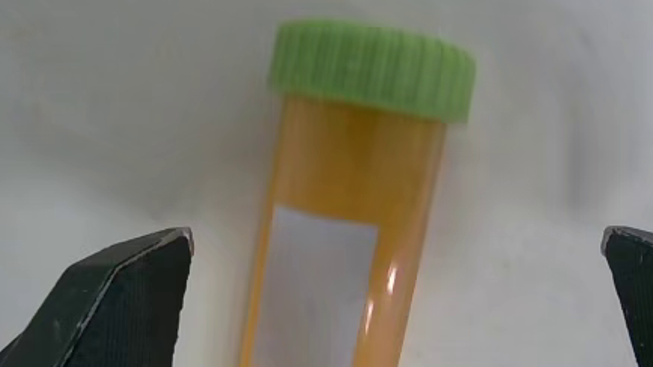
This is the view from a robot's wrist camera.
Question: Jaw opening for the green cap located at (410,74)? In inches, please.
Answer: approximately 0.5 inches

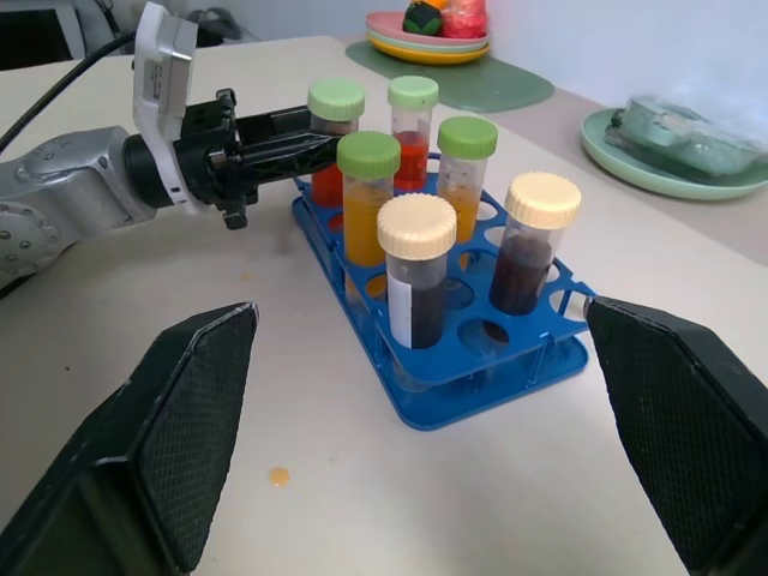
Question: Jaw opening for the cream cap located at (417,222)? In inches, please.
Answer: approximately 1.3 inches

